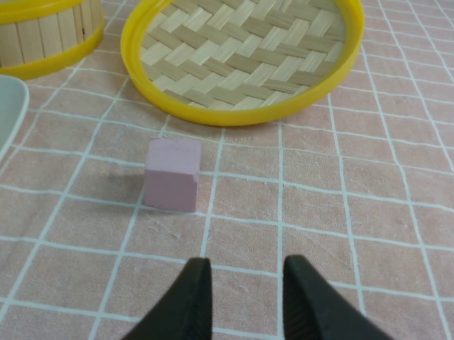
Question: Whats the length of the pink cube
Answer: about 4.7 cm

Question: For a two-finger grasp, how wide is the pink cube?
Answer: about 3.3 cm

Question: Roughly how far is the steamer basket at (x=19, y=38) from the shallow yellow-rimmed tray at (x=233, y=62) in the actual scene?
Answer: about 18.7 cm

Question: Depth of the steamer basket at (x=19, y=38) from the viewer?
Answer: about 35.9 cm

